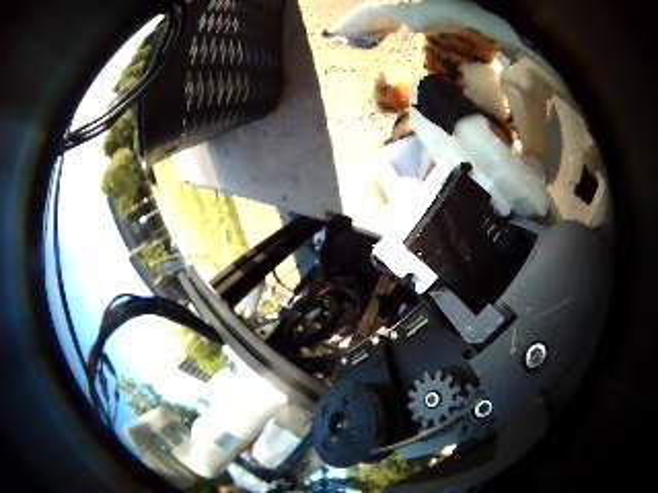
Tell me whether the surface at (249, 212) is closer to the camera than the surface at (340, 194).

No

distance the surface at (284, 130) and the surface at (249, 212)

1350 mm

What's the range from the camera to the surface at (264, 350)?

191 mm

